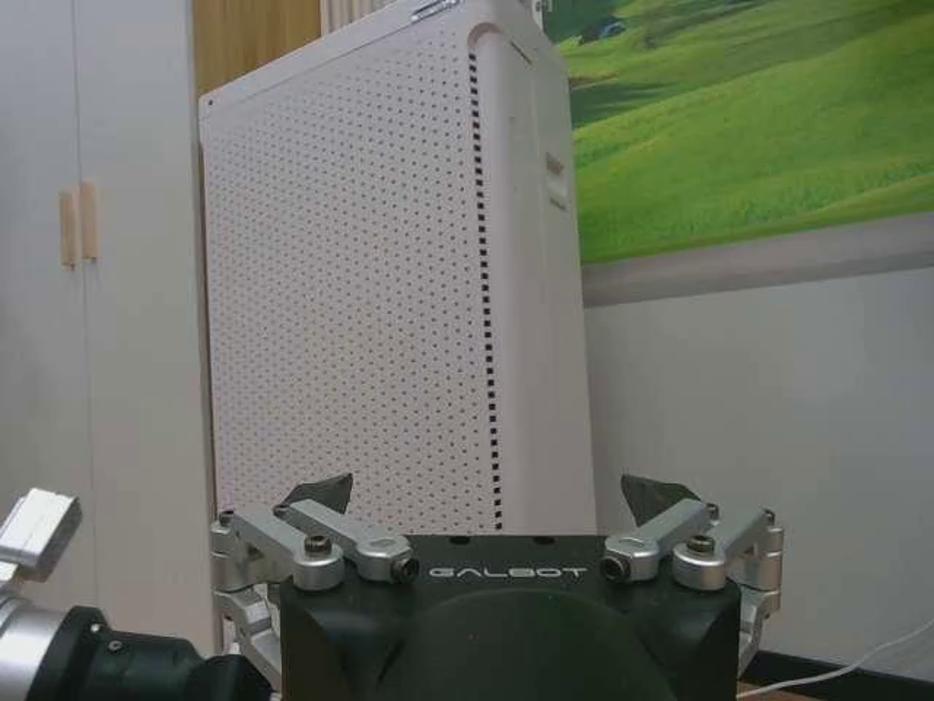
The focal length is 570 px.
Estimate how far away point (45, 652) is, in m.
0.272
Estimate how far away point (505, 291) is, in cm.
66.8
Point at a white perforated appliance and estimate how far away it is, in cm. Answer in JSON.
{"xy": [394, 266], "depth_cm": 73.4}
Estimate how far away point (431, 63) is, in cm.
70.5
